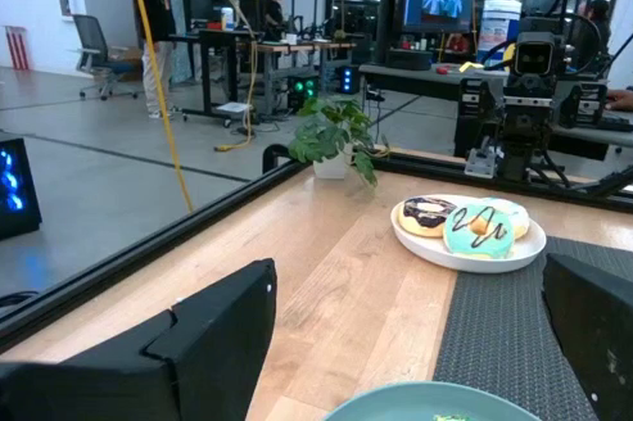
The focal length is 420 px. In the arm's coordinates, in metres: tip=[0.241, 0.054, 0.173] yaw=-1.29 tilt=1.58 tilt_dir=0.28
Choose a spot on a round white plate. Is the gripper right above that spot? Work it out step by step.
Round white plate: pixel (468, 263)
Where the gripper would land: below the picture
Gap right in the picture: about 0.113 m
Gap up in the picture: about 0.310 m
Picture right, in the arm's axes = (cos(yaw), sin(yaw)) = (cos(-1.29), sin(-1.29)) = (0.277, -0.961)
Picture up, in the arm's axes = (-sin(yaw), cos(yaw)) = (0.961, 0.277)
Move = gap right * picture right + gap up * picture up = 0.113 * (0.277, -0.961) + 0.310 * (0.961, 0.277) = (0.329, -0.023) m
New position = tip + move = (0.241, 0.054) + (0.329, -0.023) = (0.570, 0.031) m
Distance to move = sqrt(0.329^2 + (-0.023)^2) = 0.330 m
Lined up (within 0.02 m)? 0.330 >= 0.02, so no
